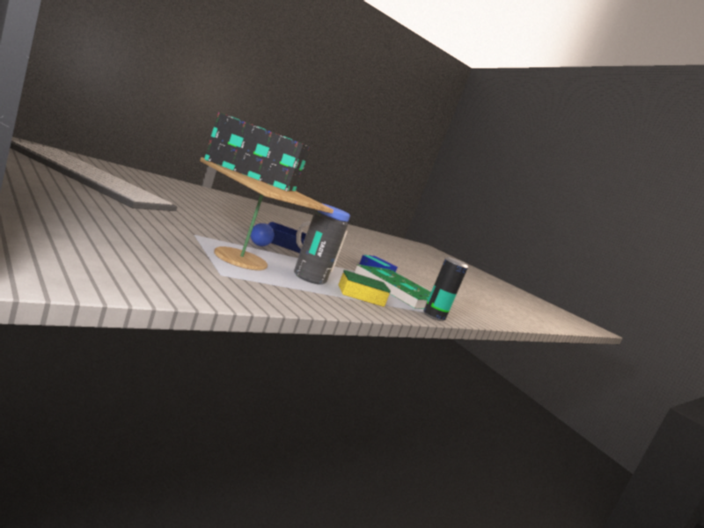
Between the jar located at (321, 245) and the ball located at (262, 234), how much farther out is the latter?
Just about 0.14 m.
What depth does the camera see the can located at (445, 289) at?
It's about 0.98 m away.
Guess how far the sponge located at (363, 288) is from the lens.
Looks like 0.92 m.
Can you measure the spot at (296, 214) to the can located at (445, 289)?
About 0.96 m.
At what distance from the camera does the spot at (320, 430) appear?
The spot at (320, 430) sits about 2.04 m away.
How much distance lies between the ball located at (262, 234) and the sponge located at (363, 288), point to point?
Looks like 0.28 m.
Next: the spot at (88, 171) or the spot at (296, 214), which is closer to the camera?
The spot at (88, 171), by the look of it.
How far into the scene is the spot at (440, 480), counting from the camera?
Depth: 2.01 m.
